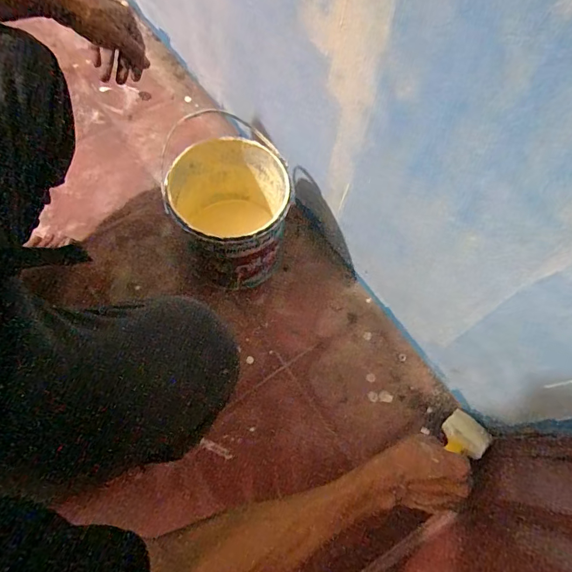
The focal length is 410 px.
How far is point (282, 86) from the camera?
0.57 meters

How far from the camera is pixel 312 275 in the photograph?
69.8cm

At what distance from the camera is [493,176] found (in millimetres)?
363

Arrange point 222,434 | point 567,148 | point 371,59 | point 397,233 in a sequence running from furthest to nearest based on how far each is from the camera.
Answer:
point 222,434, point 397,233, point 371,59, point 567,148

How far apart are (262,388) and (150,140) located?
19.48 inches

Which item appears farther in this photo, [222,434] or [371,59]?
[222,434]

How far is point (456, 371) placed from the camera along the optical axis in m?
0.60

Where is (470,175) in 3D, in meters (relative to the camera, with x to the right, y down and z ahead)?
(0.174, -0.104, 0.382)

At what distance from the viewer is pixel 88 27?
46.0cm

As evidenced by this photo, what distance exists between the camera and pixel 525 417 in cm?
51.9

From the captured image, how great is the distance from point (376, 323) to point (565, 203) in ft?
1.28

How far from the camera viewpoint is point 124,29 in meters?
0.48

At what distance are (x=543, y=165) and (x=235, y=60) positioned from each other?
498 mm

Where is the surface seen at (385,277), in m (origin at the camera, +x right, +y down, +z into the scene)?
(0.153, -0.012, 0.623)

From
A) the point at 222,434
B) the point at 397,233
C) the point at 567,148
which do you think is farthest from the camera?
the point at 222,434

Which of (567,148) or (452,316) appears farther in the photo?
(452,316)

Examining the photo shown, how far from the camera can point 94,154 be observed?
0.74m

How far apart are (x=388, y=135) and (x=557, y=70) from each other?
0.587ft

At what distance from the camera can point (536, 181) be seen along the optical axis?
332 mm

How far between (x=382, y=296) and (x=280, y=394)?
0.750 ft

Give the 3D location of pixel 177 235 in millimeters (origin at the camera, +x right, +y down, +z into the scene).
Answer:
(-190, -87, 706)

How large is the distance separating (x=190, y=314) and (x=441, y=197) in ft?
1.33
